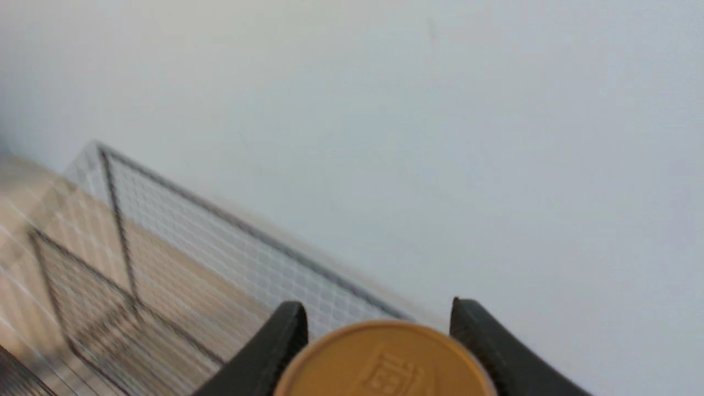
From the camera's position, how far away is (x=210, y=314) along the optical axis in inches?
25.99

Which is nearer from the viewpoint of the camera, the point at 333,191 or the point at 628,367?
the point at 628,367

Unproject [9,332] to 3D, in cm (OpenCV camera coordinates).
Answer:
(-43.5, 15.5, 61.5)

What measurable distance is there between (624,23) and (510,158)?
121 mm

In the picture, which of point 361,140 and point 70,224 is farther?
point 70,224

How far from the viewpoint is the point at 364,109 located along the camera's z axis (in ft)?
1.441

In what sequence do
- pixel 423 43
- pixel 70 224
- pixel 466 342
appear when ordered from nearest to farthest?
pixel 466 342, pixel 423 43, pixel 70 224

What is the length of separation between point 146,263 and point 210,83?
1.073 feet

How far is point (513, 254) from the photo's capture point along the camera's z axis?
42.7 centimetres

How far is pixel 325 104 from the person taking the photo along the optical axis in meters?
0.460

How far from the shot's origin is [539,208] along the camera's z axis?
393 mm

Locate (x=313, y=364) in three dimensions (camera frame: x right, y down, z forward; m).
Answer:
(-0.009, 0.028, 0.088)

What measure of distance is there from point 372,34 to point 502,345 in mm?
345

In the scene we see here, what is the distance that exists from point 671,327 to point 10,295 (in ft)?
2.476

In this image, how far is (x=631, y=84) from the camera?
314mm

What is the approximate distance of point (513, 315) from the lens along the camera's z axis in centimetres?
45.6

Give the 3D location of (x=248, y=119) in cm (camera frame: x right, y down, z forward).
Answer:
(-12.1, -9.3, 52.9)

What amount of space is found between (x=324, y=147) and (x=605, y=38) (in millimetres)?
264

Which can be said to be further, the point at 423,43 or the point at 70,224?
the point at 70,224

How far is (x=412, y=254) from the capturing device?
1.615ft

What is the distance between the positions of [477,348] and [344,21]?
0.358 meters

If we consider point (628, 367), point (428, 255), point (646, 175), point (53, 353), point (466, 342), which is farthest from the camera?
point (53, 353)

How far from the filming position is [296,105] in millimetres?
481
